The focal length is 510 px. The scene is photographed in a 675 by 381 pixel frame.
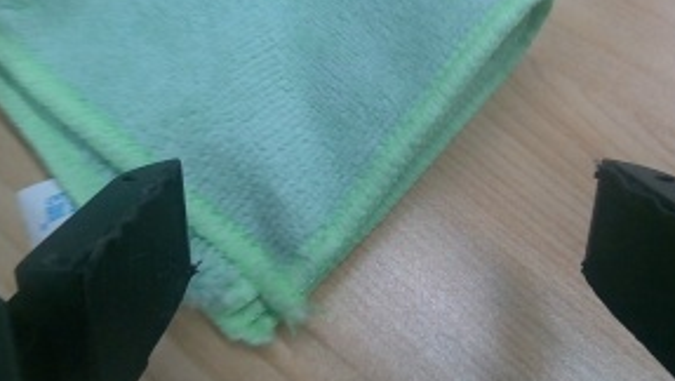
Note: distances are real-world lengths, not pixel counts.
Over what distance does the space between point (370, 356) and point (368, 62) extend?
2.72 inches

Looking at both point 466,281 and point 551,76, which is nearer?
point 466,281

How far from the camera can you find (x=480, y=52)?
11.8 centimetres

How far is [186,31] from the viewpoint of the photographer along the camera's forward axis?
0.131 metres

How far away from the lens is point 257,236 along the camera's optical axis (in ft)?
0.373

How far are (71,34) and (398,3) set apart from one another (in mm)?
87

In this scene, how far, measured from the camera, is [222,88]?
0.124m

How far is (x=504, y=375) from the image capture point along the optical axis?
11.6 centimetres

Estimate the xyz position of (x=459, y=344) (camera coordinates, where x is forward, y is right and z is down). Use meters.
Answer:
(0.119, 0.028, 0.035)

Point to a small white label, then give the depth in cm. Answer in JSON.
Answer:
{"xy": [41, 208], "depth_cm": 12.6}

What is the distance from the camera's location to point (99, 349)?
0.064 m

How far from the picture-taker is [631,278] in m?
0.082

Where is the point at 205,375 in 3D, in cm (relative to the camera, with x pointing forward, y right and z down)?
(11.8, -3.0, 4.2)

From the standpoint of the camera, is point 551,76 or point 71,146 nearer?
point 71,146

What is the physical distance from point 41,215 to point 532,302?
121 millimetres

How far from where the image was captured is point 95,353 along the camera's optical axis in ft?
0.210

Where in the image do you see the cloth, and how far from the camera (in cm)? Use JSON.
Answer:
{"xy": [255, 52], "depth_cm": 12.7}

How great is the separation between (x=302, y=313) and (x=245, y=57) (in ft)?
0.209
